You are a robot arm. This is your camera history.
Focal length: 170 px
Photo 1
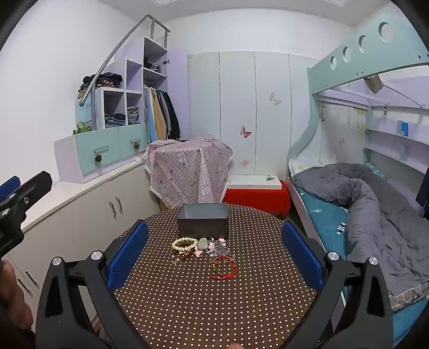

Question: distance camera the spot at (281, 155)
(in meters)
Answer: 1.76 m

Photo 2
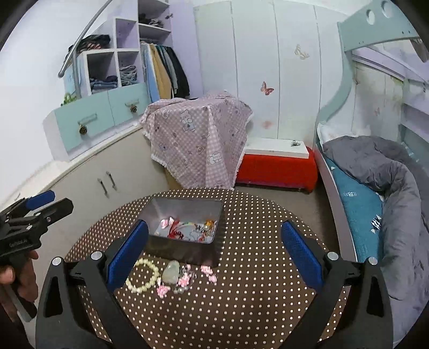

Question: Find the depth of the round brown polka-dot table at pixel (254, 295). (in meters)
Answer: 0.19 m

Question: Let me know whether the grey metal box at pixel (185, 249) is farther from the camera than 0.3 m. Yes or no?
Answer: no

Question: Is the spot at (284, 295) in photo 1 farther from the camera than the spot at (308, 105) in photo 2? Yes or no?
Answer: no

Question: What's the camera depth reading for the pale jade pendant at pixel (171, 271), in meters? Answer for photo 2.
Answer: 0.23 m

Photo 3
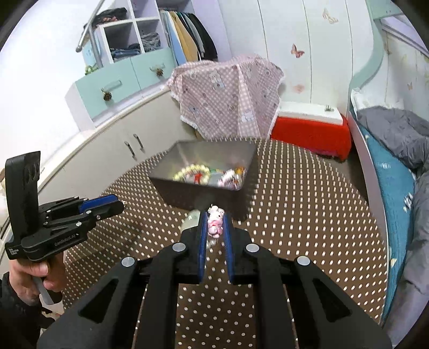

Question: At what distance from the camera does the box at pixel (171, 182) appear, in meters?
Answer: 0.22 m

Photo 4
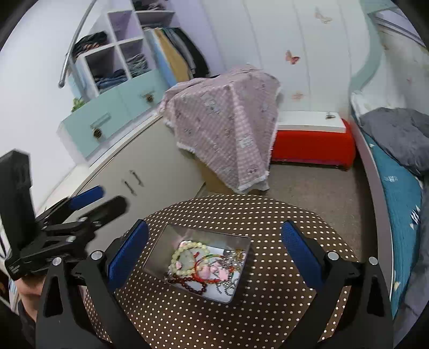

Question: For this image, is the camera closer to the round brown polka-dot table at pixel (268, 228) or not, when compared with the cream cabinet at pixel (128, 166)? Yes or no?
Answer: yes

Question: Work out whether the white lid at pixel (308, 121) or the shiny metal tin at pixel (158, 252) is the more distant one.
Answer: the white lid

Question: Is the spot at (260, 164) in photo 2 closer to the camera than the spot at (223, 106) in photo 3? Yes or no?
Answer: no

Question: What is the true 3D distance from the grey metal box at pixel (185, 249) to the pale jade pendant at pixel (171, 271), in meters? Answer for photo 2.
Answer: 0.06 m

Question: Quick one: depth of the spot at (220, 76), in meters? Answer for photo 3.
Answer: 0.81 m

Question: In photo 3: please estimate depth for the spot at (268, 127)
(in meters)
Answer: 1.20 m

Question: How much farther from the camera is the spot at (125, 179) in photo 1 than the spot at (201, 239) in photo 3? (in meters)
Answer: 0.92 m

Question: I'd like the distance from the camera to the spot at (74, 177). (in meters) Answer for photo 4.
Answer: 0.67 m

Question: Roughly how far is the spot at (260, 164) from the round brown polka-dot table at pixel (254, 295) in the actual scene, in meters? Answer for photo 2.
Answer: 1.24 m

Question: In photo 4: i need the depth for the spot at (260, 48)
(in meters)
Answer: 1.03 m

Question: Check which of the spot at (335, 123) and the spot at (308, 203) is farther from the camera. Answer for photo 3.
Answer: the spot at (335, 123)

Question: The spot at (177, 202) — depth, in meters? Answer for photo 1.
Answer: 1.31 m

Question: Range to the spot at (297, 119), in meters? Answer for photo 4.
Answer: 1.16 m

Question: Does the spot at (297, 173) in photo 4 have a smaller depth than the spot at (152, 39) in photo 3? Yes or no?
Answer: no

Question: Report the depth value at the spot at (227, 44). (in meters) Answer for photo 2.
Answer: 1.18 m

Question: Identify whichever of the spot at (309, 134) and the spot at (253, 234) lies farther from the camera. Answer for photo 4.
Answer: the spot at (309, 134)

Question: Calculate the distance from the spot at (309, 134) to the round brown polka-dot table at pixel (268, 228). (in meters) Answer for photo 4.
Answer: 1.06 m

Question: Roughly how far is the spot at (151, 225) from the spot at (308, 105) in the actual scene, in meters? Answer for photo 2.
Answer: 1.56 m

